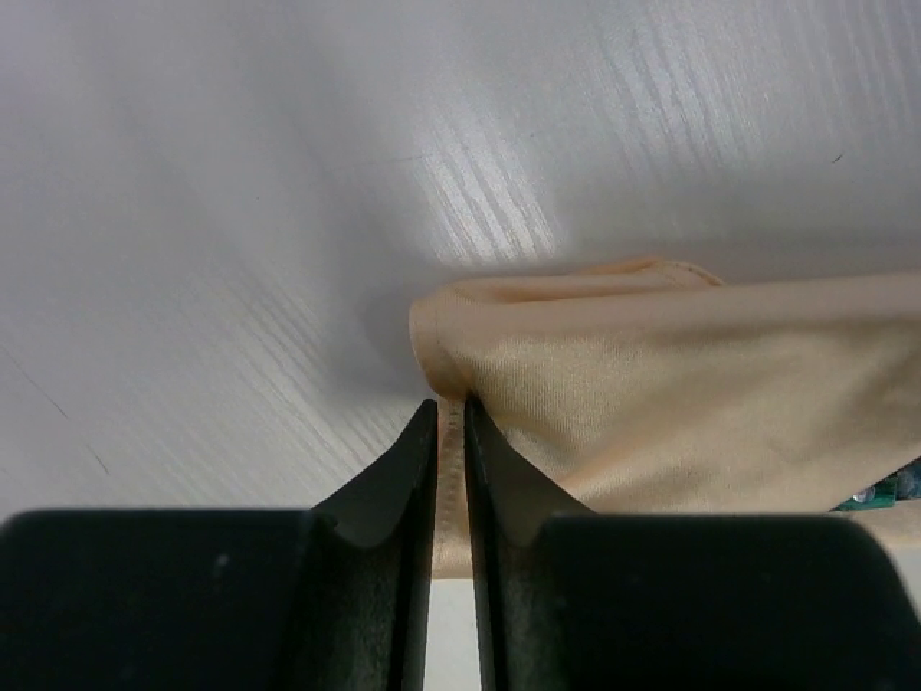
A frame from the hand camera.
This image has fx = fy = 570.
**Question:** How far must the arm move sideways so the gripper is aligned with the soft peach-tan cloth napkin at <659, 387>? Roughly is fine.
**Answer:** Estimate: 5 cm right.

